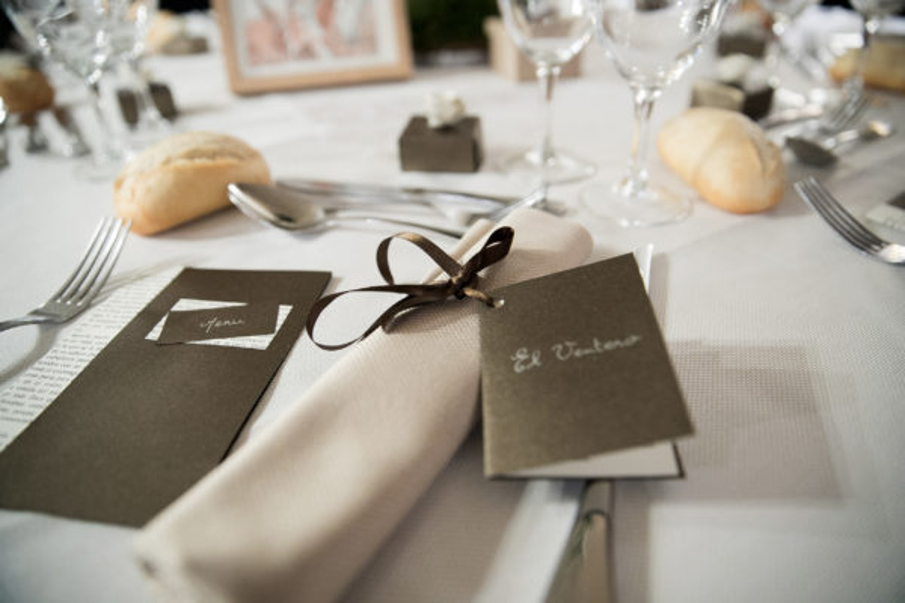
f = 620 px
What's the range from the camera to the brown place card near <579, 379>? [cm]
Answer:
Looks like 22.4 cm.
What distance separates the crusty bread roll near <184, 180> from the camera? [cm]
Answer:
That's 38.0 cm.
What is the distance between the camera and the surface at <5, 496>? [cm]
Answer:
Roughly 23.1 cm from the viewpoint.
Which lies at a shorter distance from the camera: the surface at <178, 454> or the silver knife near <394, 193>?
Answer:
That would be the surface at <178, 454>.
